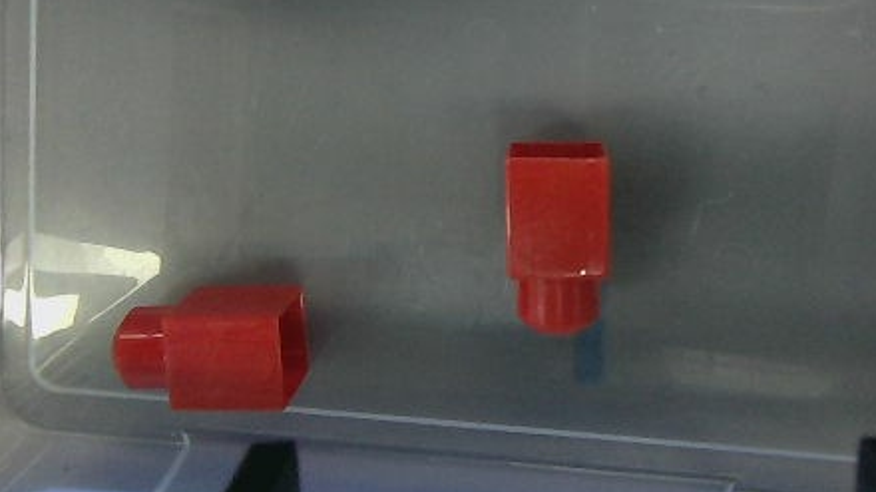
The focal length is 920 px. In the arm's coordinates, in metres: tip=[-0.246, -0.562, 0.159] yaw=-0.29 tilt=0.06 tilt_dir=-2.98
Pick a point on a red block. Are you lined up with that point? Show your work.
Red block: at (556, 182)
Spot straight below the gripper: (573, 264)
Gap right in the image ≈ -0.005 m
Gap up in the image ≈ 0.025 m
Image right, in the arm's axes = (cos(yaw), sin(yaw)) = (cos(-0.29), sin(-0.29)) = (0.958, -0.286)
Image up, in the arm's axes = (-sin(yaw), cos(yaw)) = (0.286, 0.958)
Move = gap right * image right + gap up * image up = -0.005 * (0.958, -0.286) + 0.025 * (0.286, 0.958) = (0.002, 0.025) m
Goal = tip + move = (-0.246, -0.562) + (0.002, 0.025) = (-0.244, -0.537) m
Distance to move = sqrt(0.002^2 + 0.025^2) = 0.025 m
Lined up (within 0.02 m)? 0.025 >= 0.02, so no
